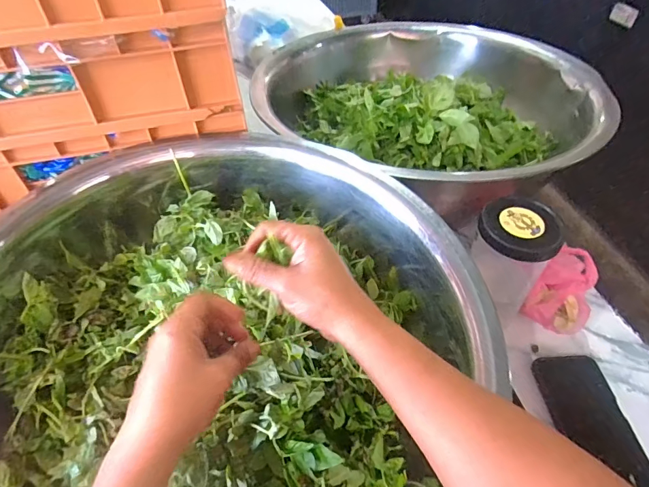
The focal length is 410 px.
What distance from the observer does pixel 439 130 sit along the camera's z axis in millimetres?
638

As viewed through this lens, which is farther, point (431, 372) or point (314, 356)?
point (314, 356)

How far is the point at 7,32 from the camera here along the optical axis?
0.429 metres

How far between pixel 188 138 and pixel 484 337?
1.475 ft

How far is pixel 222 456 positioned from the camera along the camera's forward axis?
35.6 centimetres

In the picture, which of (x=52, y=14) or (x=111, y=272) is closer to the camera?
(x=52, y=14)

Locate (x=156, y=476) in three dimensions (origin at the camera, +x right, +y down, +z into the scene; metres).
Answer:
(-0.105, 0.146, 0.259)

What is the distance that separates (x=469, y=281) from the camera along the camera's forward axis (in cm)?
43.3

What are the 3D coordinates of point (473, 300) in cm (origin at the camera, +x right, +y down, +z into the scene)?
(15.3, 5.8, 42.2)

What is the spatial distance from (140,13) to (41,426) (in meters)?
0.438

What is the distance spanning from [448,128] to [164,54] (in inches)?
16.27

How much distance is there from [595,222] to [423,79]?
88.5 centimetres

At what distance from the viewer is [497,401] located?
289 mm

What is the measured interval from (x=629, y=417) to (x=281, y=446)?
0.416m

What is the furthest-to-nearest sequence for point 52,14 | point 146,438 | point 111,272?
point 111,272 > point 52,14 > point 146,438

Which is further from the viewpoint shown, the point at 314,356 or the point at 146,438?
the point at 314,356

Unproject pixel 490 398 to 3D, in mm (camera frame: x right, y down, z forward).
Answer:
(117, 109, 290)

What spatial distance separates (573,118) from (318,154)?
0.499 metres

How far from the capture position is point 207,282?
1.460 ft

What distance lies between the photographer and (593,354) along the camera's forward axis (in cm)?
56.0

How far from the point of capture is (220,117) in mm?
559

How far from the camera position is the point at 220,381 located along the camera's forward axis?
299 millimetres

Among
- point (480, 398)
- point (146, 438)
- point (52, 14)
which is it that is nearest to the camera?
point (146, 438)
